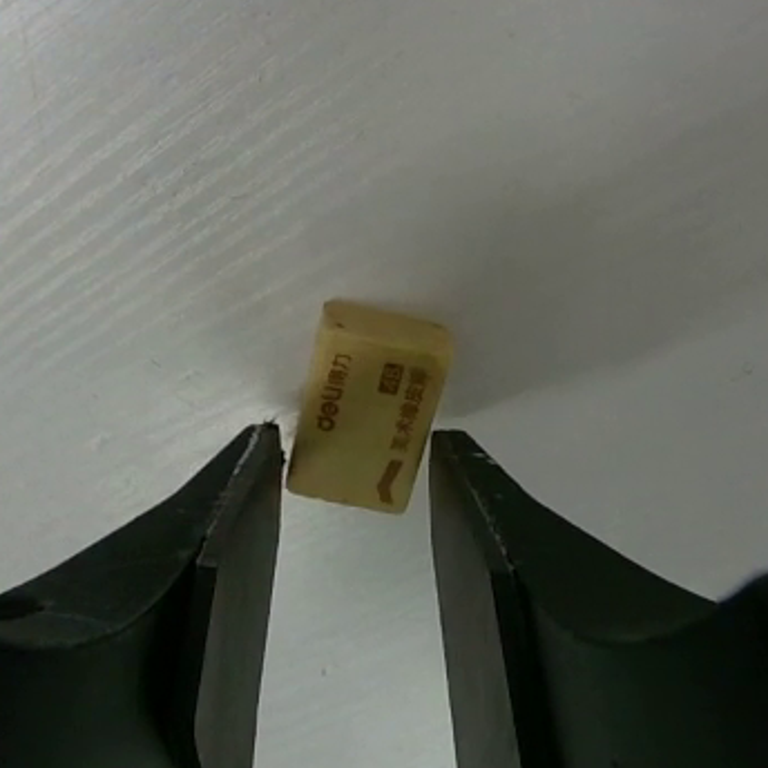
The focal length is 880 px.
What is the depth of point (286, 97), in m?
0.134
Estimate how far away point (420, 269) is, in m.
0.145
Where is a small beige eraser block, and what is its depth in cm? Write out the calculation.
Position in the image: (382, 362)
Edges: (347, 503), (391, 314)
Size in pixels = √((391 − 347)² + (503 − 314)²) = 194 px
Actual size ≈ 3.3 cm
Distance from the camera = focal length × actual size ÷ size in pixels = 880 × 3.3 ÷ 194 = 15.0 cm
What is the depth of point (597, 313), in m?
0.147
